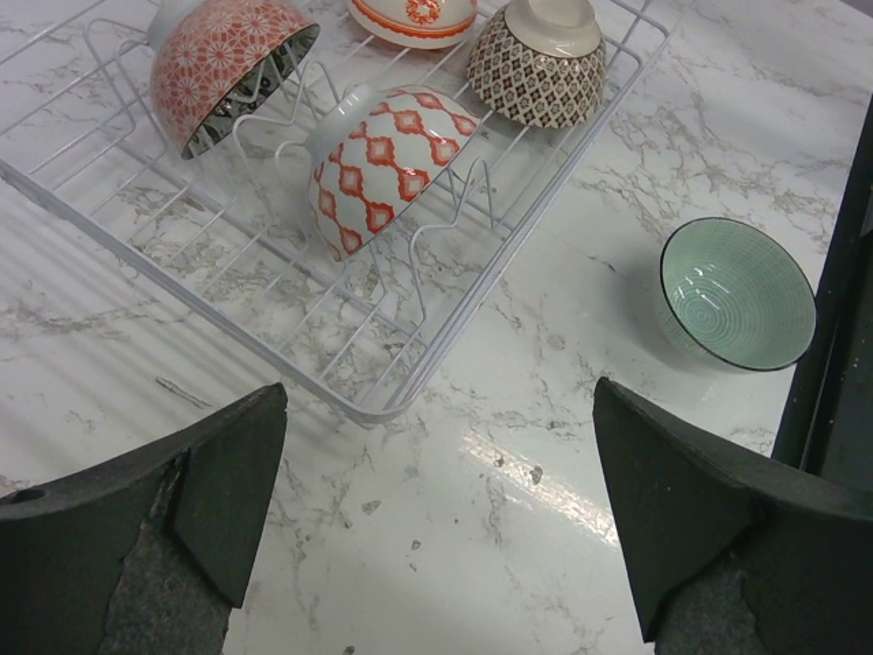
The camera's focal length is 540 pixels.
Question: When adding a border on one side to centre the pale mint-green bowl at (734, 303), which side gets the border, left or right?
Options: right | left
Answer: right

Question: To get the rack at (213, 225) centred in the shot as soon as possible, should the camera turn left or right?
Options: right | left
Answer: left

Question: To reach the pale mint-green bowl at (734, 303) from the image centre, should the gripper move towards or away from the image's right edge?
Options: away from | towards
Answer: towards

